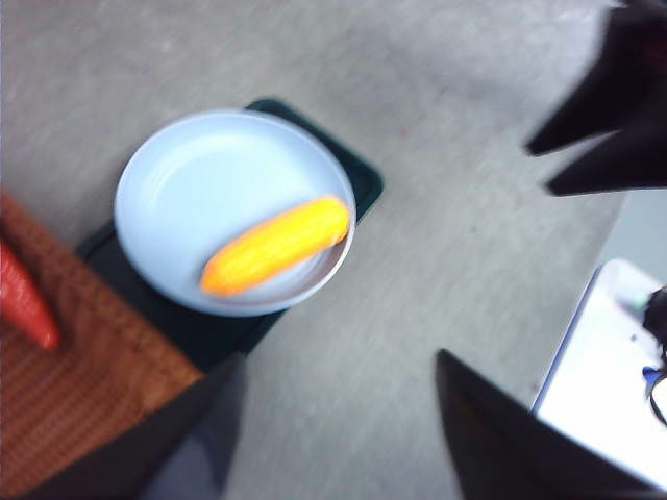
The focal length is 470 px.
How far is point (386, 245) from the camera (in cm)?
46.7
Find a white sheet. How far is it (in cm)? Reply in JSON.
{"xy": [604, 386], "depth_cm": 44.9}
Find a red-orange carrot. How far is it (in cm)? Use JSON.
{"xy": [23, 297], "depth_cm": 33.5}
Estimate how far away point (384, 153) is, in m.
0.516
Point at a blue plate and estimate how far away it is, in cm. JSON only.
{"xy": [199, 177], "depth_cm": 45.3}
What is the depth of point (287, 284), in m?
0.420
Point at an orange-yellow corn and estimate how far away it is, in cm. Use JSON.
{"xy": [276, 245], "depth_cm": 40.0}
